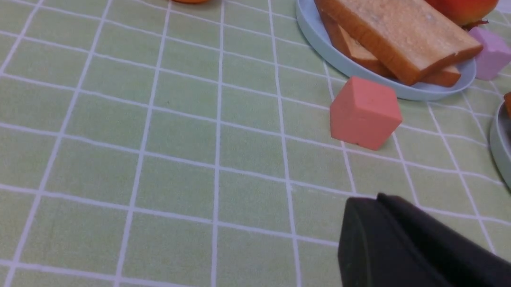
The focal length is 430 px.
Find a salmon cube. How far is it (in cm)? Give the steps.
Location: (364, 111)
Opposite edges: (332, 102), (399, 125)
Size in pixels = sqrt((399 - 332)**2 + (125 - 102)**2) = 71 px
Actual size ~ 5.0 cm
Depth = focal length * actual size / size in pixels = 430 * 5.0 / 71 = 30.3 cm
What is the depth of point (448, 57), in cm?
37.3
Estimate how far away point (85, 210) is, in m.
0.22
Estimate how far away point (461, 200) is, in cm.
31.0
